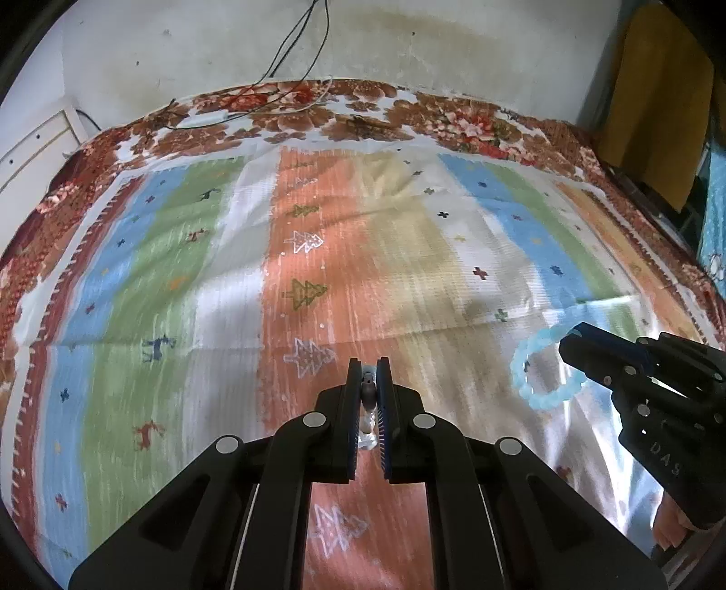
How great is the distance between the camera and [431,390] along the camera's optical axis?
20.9 cm

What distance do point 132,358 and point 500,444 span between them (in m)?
0.276

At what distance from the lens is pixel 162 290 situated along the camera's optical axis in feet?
0.763

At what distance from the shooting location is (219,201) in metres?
0.332

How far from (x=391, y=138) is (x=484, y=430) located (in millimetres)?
571

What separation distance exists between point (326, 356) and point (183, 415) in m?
0.128

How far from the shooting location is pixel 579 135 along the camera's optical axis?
0.702m

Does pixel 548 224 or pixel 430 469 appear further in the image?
pixel 548 224

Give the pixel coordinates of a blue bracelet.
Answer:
(521,376)

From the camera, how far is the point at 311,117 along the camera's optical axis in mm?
557

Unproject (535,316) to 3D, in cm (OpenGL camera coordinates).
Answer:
(18.1, -1.8, -26.3)

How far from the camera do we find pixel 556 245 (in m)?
0.365

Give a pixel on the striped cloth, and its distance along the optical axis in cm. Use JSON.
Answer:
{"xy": [181, 281], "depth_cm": 24.4}

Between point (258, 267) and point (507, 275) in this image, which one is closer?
point (258, 267)

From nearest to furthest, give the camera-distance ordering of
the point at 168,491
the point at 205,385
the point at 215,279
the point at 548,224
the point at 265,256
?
the point at 168,491 < the point at 205,385 < the point at 215,279 < the point at 265,256 < the point at 548,224

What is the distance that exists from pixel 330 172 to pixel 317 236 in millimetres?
156

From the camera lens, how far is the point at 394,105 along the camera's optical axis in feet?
2.043

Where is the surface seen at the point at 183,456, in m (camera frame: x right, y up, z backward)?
(-0.133, -0.113, -0.145)

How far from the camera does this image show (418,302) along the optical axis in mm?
262

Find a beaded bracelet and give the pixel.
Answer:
[367,417]
